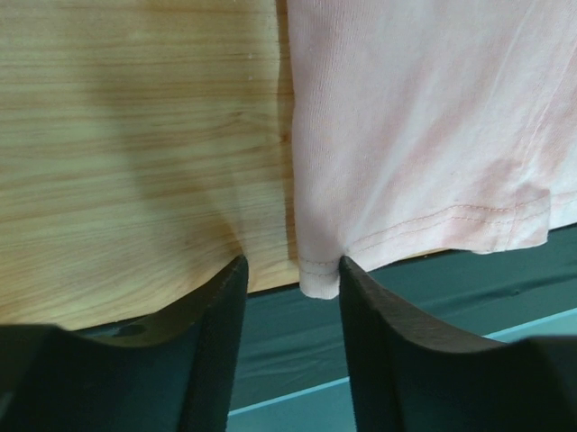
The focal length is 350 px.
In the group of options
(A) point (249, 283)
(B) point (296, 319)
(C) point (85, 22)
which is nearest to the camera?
(C) point (85, 22)

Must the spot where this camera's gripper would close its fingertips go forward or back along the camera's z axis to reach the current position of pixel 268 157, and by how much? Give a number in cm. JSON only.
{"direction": "back", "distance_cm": 2.9}

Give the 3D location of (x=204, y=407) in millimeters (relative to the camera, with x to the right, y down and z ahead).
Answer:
(-22, 45, 83)

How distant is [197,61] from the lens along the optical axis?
0.306 feet

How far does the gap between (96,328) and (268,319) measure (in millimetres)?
79

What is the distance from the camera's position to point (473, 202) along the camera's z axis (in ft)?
0.527

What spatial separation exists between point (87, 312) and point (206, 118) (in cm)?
9.9

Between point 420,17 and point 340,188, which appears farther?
point 340,188

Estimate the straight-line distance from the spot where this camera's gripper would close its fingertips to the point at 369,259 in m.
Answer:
0.038

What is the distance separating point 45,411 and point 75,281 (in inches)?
4.37

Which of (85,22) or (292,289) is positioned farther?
(292,289)

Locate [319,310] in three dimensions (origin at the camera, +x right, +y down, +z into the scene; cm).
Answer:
(1.4, 5.0, 19.1)

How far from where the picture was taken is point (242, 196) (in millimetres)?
128

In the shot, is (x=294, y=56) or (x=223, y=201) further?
(x=223, y=201)

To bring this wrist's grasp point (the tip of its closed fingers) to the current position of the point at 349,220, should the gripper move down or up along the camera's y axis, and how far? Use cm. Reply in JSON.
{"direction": "up", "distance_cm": 1.9}

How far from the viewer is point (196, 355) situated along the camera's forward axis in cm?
7.6

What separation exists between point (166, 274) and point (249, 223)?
1.61 inches

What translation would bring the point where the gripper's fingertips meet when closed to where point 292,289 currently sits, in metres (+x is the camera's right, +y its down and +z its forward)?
(0.000, 0.014, 0.025)

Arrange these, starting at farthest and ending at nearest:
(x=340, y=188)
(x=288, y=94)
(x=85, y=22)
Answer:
(x=340, y=188) → (x=288, y=94) → (x=85, y=22)

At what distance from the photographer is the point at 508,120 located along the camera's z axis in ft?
0.446

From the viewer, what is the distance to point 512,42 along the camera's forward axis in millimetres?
115

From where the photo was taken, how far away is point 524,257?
0.224m

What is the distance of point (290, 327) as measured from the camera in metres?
0.193

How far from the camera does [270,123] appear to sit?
0.366 feet

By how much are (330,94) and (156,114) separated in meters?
0.051

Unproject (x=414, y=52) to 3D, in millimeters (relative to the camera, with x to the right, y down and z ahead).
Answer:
(36, -50, 106)
